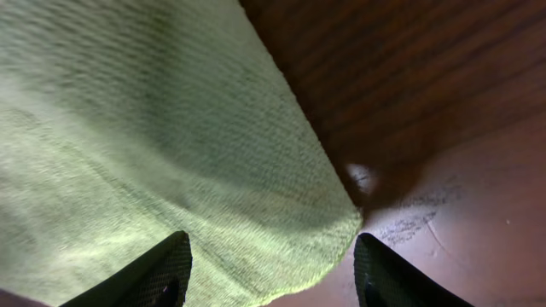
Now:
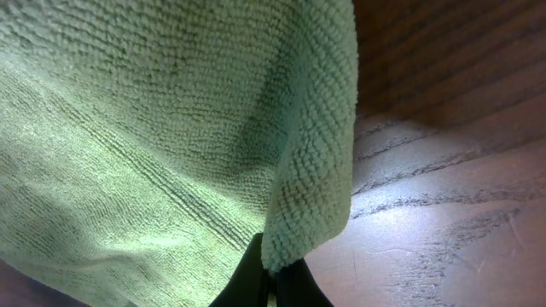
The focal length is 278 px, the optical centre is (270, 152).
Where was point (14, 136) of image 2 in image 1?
out of view
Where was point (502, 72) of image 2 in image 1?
[401, 94]
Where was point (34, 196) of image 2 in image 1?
[2, 214]
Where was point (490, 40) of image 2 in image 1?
[388, 67]
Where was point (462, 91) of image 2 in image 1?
[372, 110]
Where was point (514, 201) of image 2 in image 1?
[428, 206]
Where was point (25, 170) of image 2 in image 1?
out of view
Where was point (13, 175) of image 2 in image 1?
out of view
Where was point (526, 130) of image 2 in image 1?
[428, 144]
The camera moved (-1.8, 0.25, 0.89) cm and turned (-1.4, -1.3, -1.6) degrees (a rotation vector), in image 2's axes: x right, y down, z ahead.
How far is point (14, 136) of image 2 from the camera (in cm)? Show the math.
In image 1: out of view, so can't triangulate
Depth ≈ 12.0 cm
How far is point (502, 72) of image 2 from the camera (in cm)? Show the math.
In image 1: (401, 94)
Lens distortion: small
Corrected for the turn = (401, 94) rotated by (1.4, 1.3, 1.6) degrees = (411, 90)
Disparity in x = 411 - 502 = -91 px
Pixels from centre = 411 - 270 = 141 px
Depth = (focal length * move right - pixels from centre * move ahead) / disparity = (278 * (-1.8) - 141 * 0.89) / (-91) = (-500.4 - 125.49) / (-91) = -625.89 / (-91) = 6.9 cm
